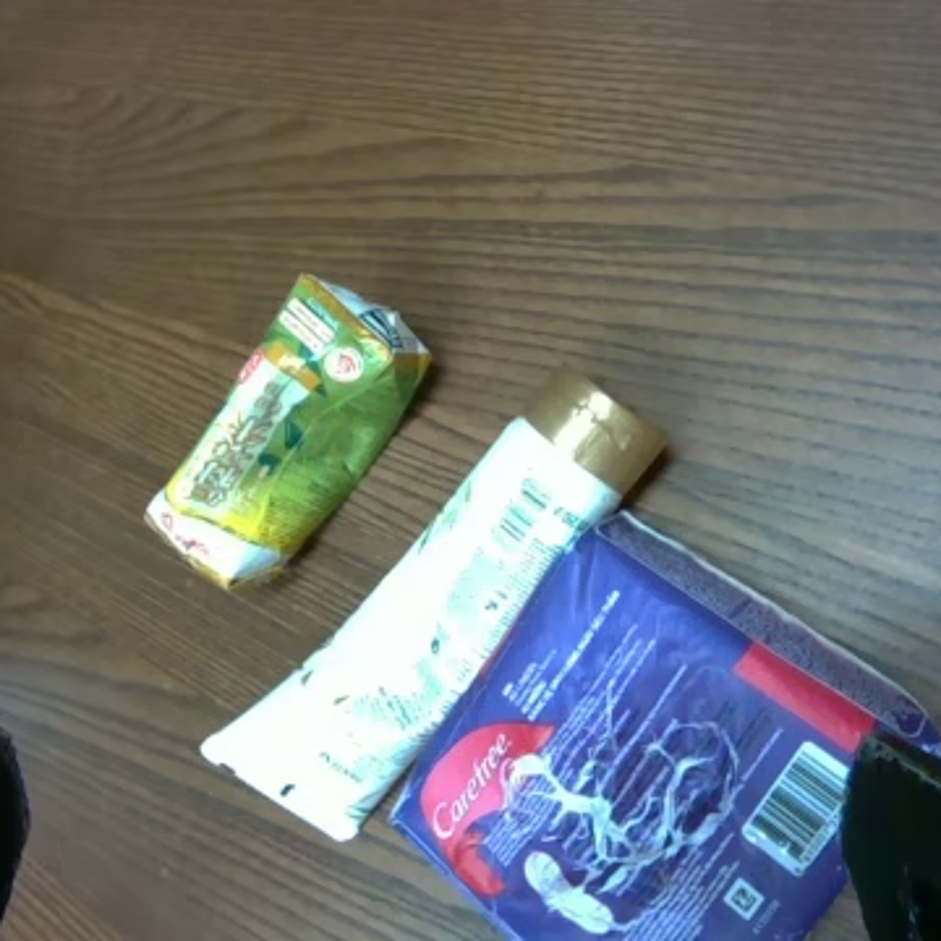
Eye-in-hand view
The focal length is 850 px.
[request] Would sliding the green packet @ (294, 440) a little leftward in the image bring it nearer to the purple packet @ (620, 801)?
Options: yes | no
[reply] no
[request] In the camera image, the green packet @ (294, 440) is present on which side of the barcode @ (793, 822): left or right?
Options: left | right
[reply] left
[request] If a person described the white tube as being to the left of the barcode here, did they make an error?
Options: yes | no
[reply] no
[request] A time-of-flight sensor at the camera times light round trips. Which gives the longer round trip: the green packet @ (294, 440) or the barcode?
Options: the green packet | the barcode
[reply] the green packet
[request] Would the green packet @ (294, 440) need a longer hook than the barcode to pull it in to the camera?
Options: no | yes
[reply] yes
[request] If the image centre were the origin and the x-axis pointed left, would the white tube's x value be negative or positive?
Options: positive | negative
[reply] positive
